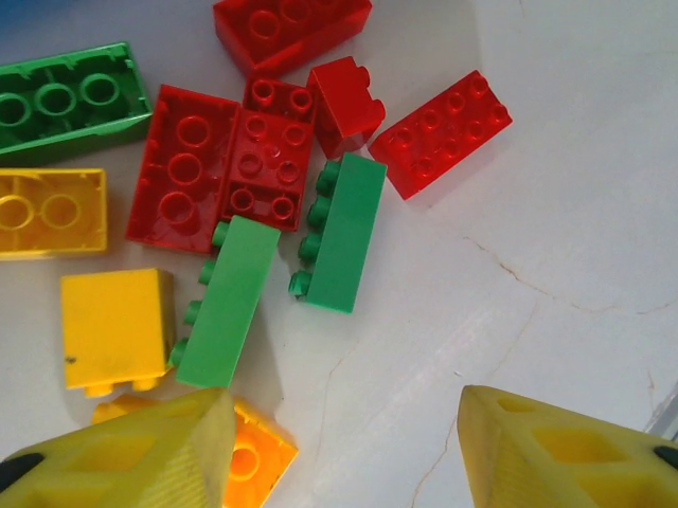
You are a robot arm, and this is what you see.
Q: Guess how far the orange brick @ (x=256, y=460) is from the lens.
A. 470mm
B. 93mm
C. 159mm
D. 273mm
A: C. 159mm
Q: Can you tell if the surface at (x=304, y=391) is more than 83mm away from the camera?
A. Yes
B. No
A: A. Yes
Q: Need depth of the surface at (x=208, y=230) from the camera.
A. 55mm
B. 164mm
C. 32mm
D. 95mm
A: B. 164mm
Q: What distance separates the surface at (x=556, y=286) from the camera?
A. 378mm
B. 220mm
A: B. 220mm
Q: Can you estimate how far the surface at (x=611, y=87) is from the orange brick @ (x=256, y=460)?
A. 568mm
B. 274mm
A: B. 274mm
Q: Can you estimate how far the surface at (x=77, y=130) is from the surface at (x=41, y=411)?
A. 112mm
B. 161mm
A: A. 112mm
